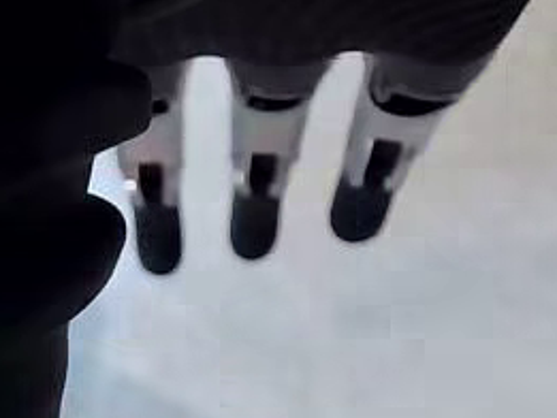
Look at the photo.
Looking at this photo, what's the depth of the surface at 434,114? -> About 127 mm from the camera.
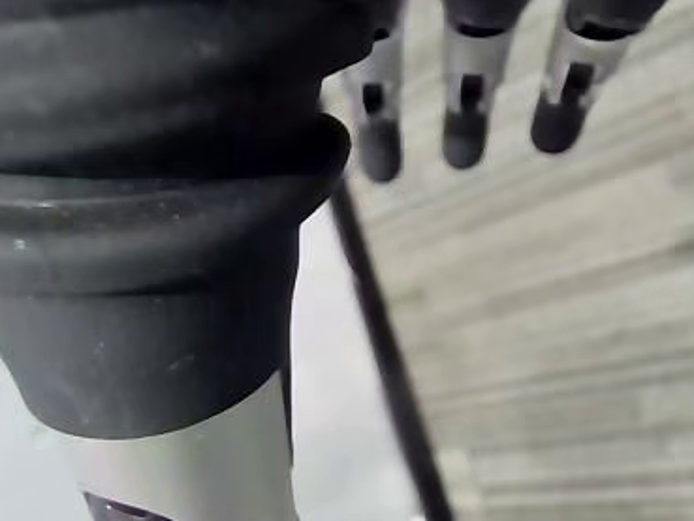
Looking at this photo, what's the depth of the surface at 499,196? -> About 637 mm from the camera.
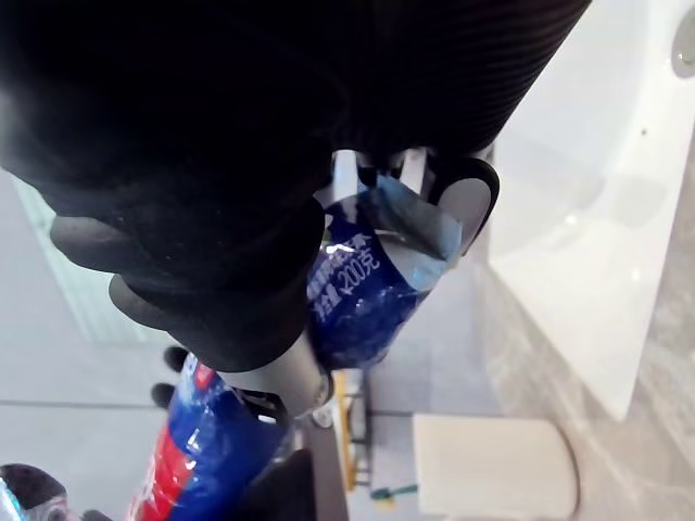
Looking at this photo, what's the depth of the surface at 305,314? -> About 88 mm from the camera.
